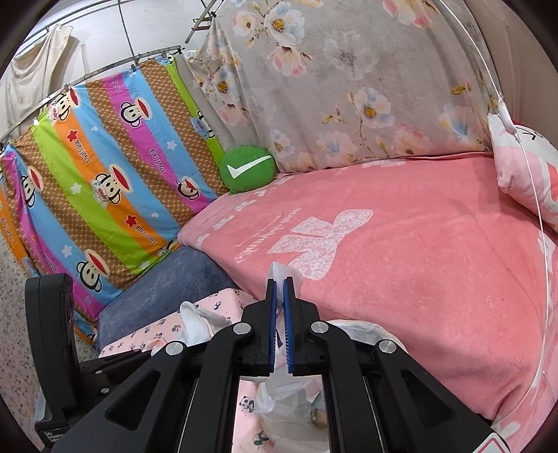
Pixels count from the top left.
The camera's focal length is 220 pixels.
Is the surface at (x=295, y=57) or the surface at (x=303, y=158) the nearer one? -> surface at (x=295, y=57)
For this image, determine the depth of the surface at (x=110, y=225). I need it in mm. -> 853
What depth does the camera see the surface at (x=444, y=115) at, in mm? -> 489
